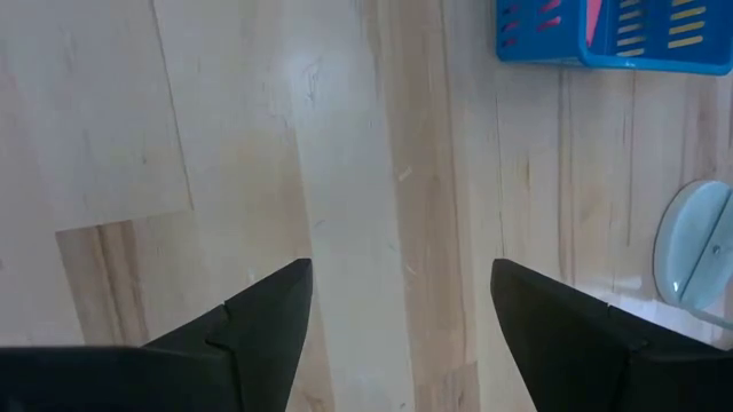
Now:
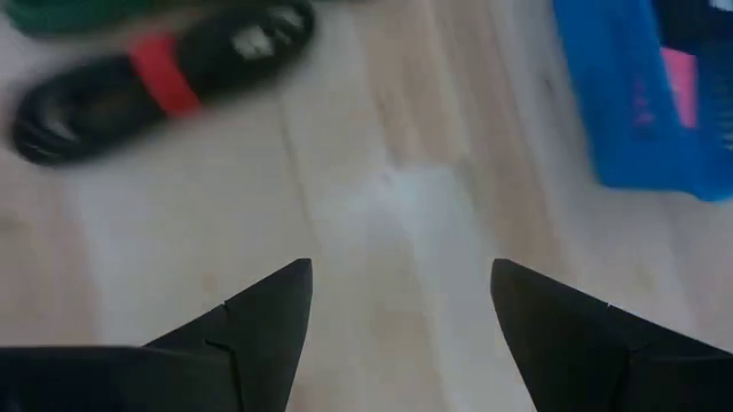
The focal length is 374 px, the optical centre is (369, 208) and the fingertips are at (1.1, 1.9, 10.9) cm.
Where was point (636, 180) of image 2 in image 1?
[534, 50]
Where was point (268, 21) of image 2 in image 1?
out of view
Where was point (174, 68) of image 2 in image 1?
out of view
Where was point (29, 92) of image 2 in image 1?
out of view
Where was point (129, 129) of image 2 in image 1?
out of view
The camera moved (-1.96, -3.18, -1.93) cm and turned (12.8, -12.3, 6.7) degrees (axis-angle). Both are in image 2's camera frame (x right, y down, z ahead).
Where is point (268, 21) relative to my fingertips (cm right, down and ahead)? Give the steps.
Same point in image 1: out of view, so can't triangulate
Estimated depth ≈ 15.7 cm
Right of the camera ≈ -4.3 cm
Down from the camera ≈ -8.0 cm
Offset = (right, down, depth) − fingertips = (-4.3, -8.0, 15.7) − (1.1, 1.9, 10.9) = (-5.4, -9.9, 4.8) cm
Would closing now pinch that exact spot? no
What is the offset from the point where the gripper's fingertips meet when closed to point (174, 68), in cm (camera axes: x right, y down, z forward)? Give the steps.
Same point in image 1: out of view, so can't triangulate
Estimated depth ≈ 14.5 cm
Right of the camera = (x − centre x) × depth / focal length = (174 − 369) × 14.5 / 374 = -7.6 cm
Down from the camera = (y − centre y) × depth / focal length = (68 − 208) × 14.5 / 374 = -5.4 cm
Offset = (right, down, depth) − fingertips = (-7.6, -5.4, 14.5) − (1.1, 1.9, 10.9) = (-8.7, -7.3, 3.6) cm
Would closing now pinch that exact spot? no
